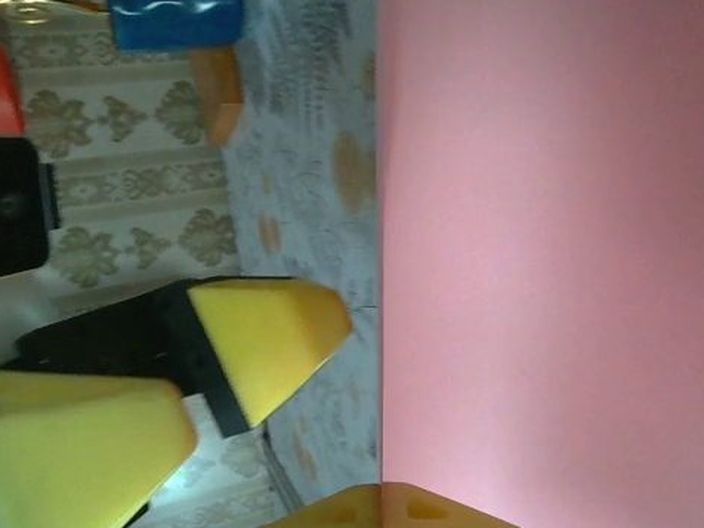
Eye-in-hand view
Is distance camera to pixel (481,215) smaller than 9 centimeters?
no
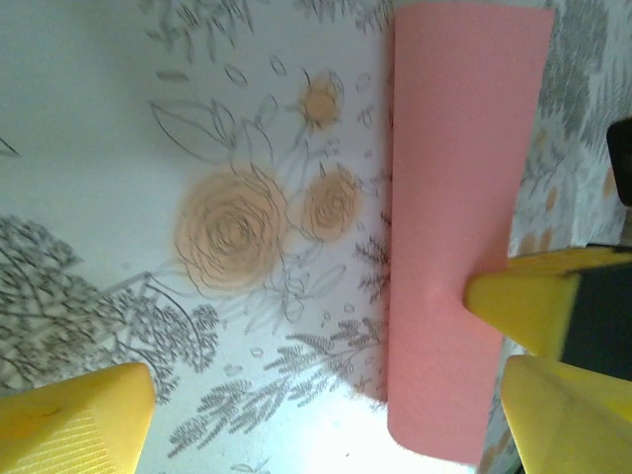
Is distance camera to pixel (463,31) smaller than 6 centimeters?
no
